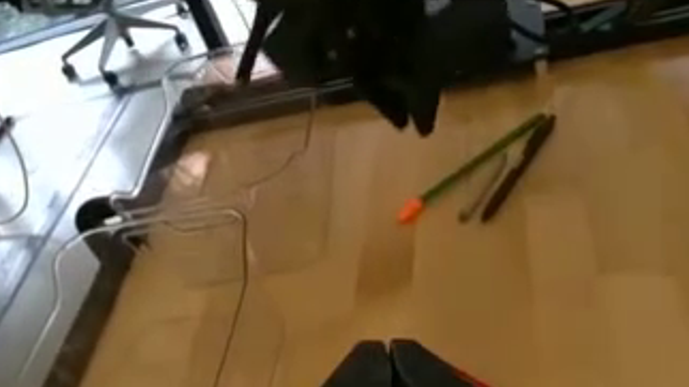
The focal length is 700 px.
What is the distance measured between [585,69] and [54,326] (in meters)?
0.60

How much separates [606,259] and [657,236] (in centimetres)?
4.2

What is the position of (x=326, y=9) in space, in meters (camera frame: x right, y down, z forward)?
(-0.011, -0.108, 0.421)

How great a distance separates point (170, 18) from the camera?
3.48 m

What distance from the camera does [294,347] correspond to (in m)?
0.54

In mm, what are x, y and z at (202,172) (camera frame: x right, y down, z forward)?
(-161, -23, 782)

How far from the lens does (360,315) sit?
21.51 inches

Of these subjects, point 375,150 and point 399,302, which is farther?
point 375,150

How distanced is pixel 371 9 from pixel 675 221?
28.1 centimetres

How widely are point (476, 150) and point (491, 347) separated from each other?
23.1 centimetres

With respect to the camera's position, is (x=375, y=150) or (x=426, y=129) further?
(x=375, y=150)

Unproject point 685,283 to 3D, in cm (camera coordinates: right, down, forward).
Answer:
(23.6, 6.3, 48.1)

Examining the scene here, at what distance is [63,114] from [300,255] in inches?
115.63

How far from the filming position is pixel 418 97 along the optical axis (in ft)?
1.63

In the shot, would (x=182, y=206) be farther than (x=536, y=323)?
Yes

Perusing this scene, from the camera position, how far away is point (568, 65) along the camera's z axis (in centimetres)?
72.7

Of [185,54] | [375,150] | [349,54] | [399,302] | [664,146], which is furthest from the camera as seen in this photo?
[185,54]

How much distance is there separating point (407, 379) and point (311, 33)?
357mm

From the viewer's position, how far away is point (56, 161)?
290.4cm

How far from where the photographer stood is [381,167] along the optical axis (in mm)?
690

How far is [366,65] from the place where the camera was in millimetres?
477

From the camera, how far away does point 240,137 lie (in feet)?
2.67

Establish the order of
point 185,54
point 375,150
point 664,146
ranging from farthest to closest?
point 185,54, point 375,150, point 664,146
